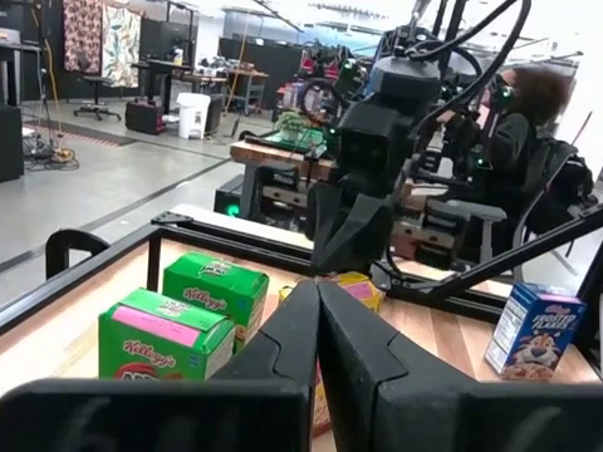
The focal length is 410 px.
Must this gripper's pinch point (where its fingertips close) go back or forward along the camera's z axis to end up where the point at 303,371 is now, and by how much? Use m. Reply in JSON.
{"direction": "back", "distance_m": 0.049}

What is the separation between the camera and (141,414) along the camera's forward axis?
0.113 ft

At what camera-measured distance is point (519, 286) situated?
0.527 m

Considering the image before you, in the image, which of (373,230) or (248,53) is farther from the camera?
(248,53)

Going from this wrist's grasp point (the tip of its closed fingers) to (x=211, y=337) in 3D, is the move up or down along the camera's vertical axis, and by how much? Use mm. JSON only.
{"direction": "down", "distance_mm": 47}

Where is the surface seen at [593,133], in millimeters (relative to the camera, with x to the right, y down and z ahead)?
(2734, -865, 3920)

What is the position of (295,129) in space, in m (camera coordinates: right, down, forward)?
(-0.032, -0.494, 2.105)

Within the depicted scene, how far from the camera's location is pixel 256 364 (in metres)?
0.061

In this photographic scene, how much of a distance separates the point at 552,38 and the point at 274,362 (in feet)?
15.964

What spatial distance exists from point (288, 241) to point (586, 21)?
4.426m

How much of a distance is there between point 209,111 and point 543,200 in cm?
433.5

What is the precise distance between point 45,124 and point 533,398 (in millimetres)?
5503

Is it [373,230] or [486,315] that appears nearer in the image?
[373,230]

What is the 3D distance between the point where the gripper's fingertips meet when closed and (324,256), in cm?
19.5

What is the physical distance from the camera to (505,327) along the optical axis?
544 mm

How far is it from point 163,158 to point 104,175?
3.207 ft

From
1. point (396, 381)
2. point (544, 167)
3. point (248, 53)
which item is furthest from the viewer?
point (248, 53)

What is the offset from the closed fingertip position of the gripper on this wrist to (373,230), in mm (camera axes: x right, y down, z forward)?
(54, -16, 228)

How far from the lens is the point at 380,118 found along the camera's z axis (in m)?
0.333

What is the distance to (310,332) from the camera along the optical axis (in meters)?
0.074

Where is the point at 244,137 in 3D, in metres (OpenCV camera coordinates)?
(-0.281, -0.431, 1.979)

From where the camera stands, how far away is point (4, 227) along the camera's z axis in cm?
249.6

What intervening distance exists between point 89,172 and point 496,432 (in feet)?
14.269

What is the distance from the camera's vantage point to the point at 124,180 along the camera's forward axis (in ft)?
12.486

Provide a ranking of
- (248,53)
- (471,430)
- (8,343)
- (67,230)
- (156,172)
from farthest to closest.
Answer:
(248,53) → (156,172) → (67,230) → (8,343) → (471,430)

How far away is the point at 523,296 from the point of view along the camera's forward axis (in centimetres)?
51.8

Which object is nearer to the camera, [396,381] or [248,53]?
[396,381]
